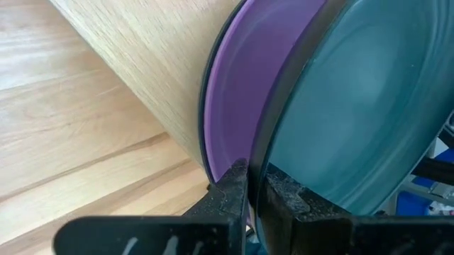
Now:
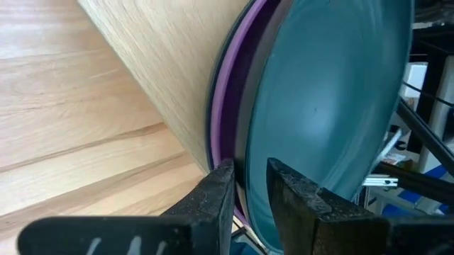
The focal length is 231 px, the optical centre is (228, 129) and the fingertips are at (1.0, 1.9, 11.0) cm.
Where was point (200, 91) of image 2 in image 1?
[196, 99]
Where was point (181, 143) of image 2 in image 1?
[184, 150]
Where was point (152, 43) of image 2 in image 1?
[149, 62]
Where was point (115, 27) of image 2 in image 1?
[114, 52]
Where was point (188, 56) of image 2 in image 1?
[183, 69]
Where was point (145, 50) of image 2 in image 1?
[143, 69]
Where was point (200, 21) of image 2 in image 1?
[191, 36]
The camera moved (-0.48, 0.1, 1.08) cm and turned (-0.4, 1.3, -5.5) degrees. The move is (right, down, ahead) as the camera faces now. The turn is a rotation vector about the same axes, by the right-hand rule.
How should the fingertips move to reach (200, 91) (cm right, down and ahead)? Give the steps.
Same point in image 1: (196, 99)
Lens distortion: small
With the camera's turn undone = (196, 99) rotated by (0.4, -1.3, 5.5) degrees = (194, 94)
Disparity in x = 194 - 200 = -6 px, too small to triangulate
Estimated depth ≈ 14.5 cm
Right of the camera = (x - centre x) × depth / focal length = (200 - 228) × 14.5 / 231 = -1.8 cm
Down from the camera = (y - centre y) × depth / focal length = (91 - 129) × 14.5 / 231 = -2.4 cm
Offset = (right, down, depth) - fingertips = (-1.8, -2.4, 14.5) - (1.0, 1.9, 11.0) = (-2.8, -4.3, 3.5) cm
Between the fingers? no
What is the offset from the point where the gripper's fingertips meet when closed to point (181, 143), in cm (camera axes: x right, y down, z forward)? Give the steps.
Same point in image 1: (184, 150)
Lens distortion: small
With the camera's turn undone = (184, 150) rotated by (0.4, -1.3, 5.5) degrees = (177, 144)
Disparity in x = 177 - 181 = -4 px, too small to triangulate
Estimated depth ≈ 15.0 cm
Right of the camera = (x - centre x) × depth / focal length = (181 - 228) × 15.0 / 231 = -3.1 cm
Down from the camera = (y - centre y) × depth / focal length = (143 - 129) × 15.0 / 231 = 0.9 cm
Offset = (right, down, depth) - fingertips = (-3.1, 0.9, 15.0) - (1.0, 1.9, 11.0) = (-4.1, -1.0, 4.0) cm
Between the fingers? no
